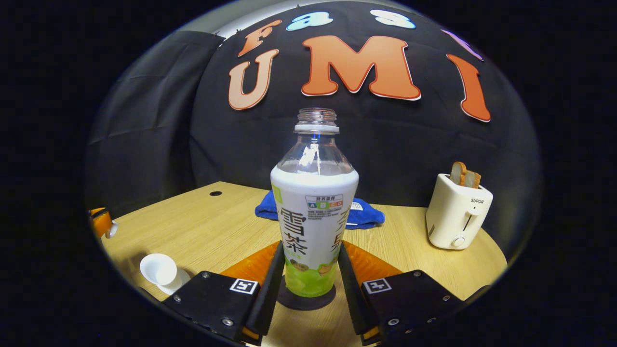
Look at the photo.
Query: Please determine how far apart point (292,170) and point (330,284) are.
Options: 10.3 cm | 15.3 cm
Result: 15.3 cm
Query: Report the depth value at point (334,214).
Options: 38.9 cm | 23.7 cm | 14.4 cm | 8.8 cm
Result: 8.8 cm
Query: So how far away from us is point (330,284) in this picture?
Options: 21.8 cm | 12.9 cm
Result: 12.9 cm
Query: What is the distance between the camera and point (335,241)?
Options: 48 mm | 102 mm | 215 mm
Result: 102 mm
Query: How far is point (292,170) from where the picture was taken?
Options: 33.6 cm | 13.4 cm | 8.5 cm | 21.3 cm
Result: 8.5 cm
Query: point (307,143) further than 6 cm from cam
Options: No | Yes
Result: Yes
